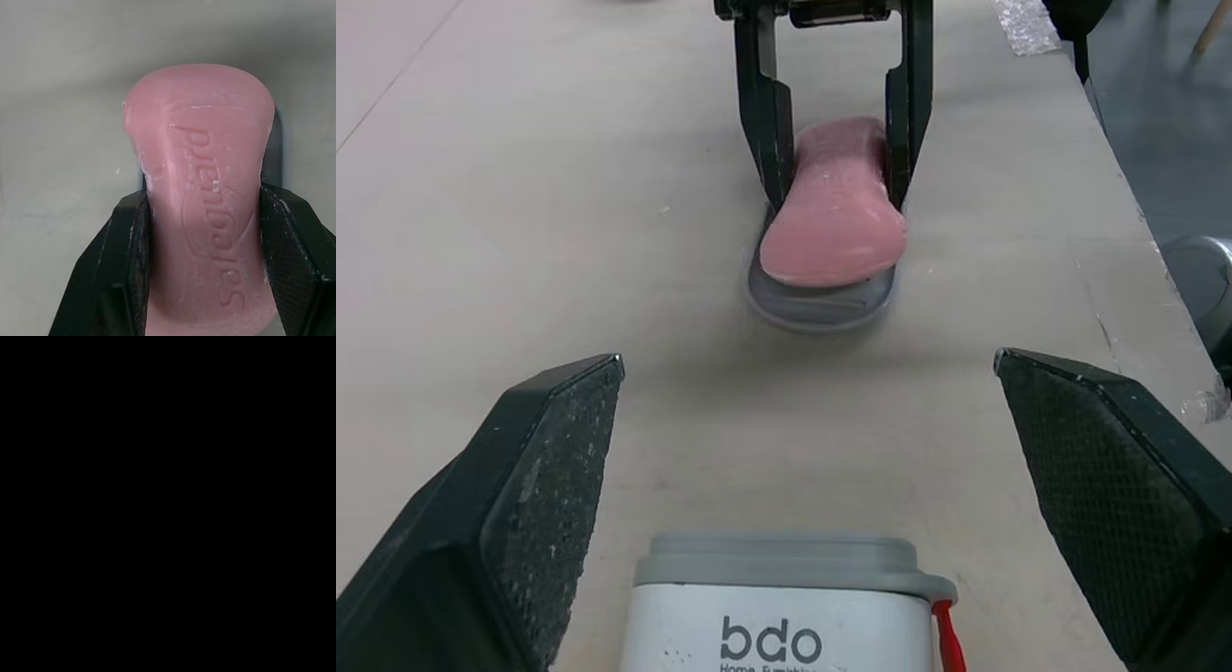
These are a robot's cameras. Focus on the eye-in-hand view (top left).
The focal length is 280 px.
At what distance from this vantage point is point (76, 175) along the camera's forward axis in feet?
0.379

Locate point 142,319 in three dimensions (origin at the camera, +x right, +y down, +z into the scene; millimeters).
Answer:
(-6, 38, 71)

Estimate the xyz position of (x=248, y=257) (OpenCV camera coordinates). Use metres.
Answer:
(0.023, 0.026, 0.080)

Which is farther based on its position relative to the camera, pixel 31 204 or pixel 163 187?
pixel 31 204

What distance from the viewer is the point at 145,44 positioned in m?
0.120

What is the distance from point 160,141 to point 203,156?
13mm

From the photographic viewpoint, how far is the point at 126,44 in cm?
12.1

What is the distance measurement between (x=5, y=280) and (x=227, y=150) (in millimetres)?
105

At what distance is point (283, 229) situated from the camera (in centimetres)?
6.9

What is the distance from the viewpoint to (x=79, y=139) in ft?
0.384

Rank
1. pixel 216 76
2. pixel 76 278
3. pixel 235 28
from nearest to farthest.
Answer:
pixel 76 278
pixel 216 76
pixel 235 28

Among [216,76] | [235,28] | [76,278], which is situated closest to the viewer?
[76,278]

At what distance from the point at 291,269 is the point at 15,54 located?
0.451 feet

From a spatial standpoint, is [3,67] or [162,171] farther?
[3,67]

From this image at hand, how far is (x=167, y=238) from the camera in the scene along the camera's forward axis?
0.266 feet

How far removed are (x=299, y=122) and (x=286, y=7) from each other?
0.050 metres

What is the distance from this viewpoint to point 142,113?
3.21 inches

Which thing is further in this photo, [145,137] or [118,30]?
[118,30]

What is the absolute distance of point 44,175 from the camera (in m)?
0.118

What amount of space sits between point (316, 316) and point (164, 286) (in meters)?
0.040

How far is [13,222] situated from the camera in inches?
4.69

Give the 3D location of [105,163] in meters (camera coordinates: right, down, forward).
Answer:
(-0.025, -0.002, 0.113)
